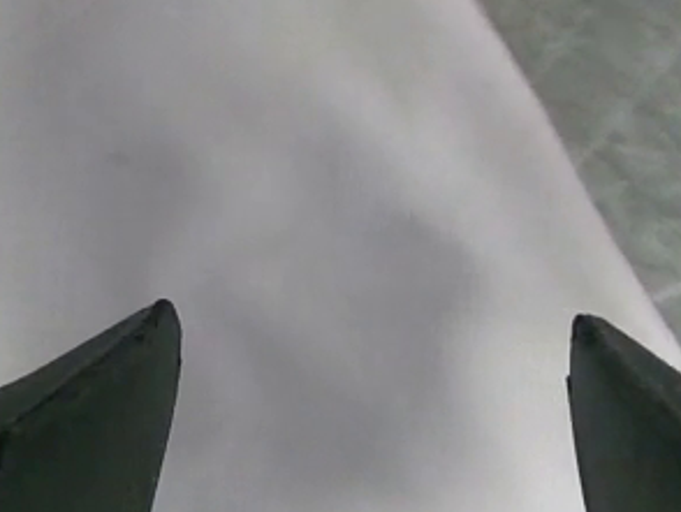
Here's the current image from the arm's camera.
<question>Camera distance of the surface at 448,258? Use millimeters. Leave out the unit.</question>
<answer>199</answer>
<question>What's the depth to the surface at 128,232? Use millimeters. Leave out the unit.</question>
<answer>179</answer>
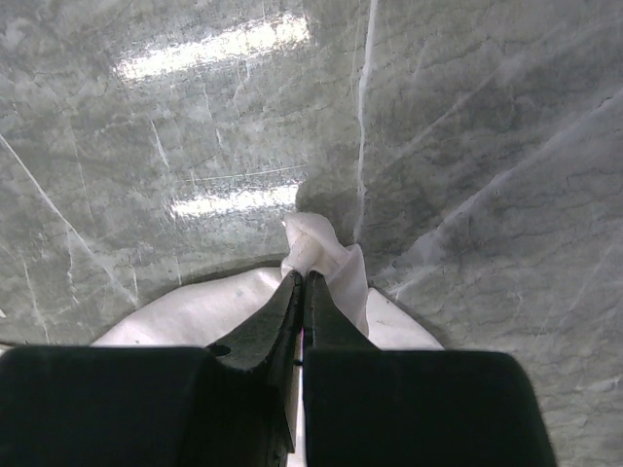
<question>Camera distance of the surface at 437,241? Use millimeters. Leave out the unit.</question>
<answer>143</answer>
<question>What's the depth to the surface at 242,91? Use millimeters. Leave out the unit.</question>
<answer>127</answer>
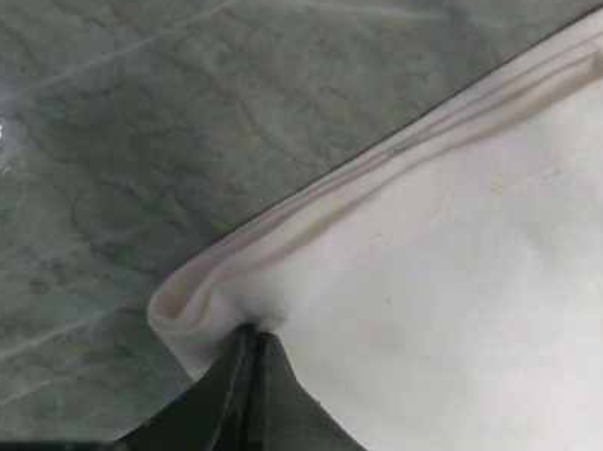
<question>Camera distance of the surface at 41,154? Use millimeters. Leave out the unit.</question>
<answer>118</answer>
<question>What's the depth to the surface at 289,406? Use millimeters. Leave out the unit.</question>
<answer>94</answer>
